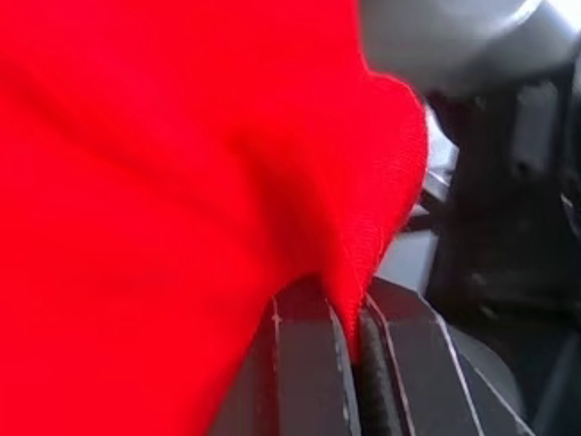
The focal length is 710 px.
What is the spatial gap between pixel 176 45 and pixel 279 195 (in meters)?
0.044

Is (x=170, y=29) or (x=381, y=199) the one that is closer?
(x=381, y=199)

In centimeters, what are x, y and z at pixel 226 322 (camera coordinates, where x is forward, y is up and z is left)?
(10.3, -1.5, 1.0)

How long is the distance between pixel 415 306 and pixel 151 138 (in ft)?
0.186

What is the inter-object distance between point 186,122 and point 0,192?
0.109 ft

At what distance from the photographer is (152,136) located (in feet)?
0.380

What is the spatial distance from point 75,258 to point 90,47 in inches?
1.58

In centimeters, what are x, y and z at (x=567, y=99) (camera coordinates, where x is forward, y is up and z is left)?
(25.7, 4.2, -9.9)

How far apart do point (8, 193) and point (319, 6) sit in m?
0.066

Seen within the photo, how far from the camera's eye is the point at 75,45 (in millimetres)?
125

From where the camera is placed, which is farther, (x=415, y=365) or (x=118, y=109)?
(x=118, y=109)

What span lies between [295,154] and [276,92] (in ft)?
0.070

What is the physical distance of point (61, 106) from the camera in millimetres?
122

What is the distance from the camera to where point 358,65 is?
0.122m

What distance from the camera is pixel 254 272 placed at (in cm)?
10.4

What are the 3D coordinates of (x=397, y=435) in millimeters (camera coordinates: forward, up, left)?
(65, -20, -10)

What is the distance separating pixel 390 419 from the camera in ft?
0.216

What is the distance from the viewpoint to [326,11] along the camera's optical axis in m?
0.133

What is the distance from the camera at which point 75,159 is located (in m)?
0.117

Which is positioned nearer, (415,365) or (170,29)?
(415,365)

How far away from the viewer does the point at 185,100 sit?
121 millimetres
